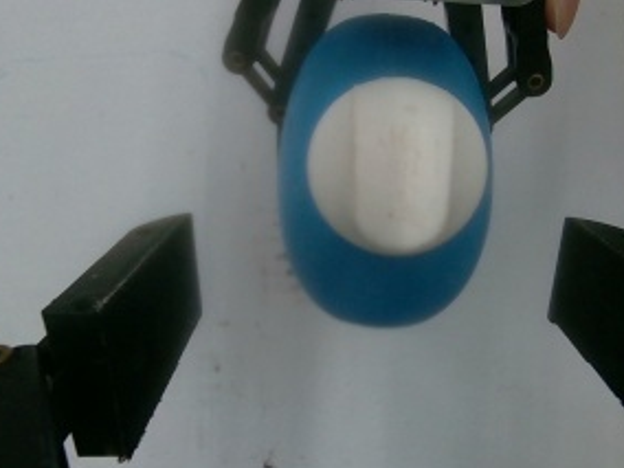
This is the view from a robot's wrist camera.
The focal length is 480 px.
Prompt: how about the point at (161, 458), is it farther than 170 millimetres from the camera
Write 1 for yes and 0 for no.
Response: 1

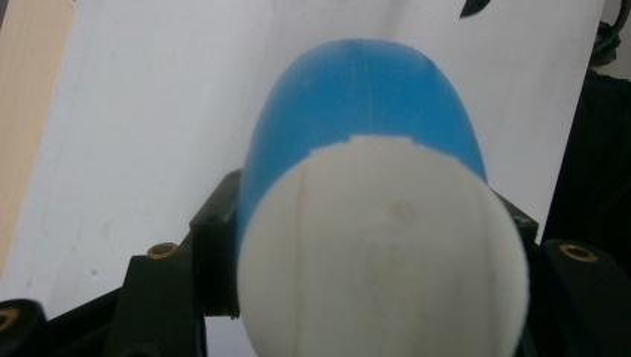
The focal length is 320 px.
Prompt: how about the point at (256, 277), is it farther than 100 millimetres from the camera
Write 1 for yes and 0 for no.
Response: 0

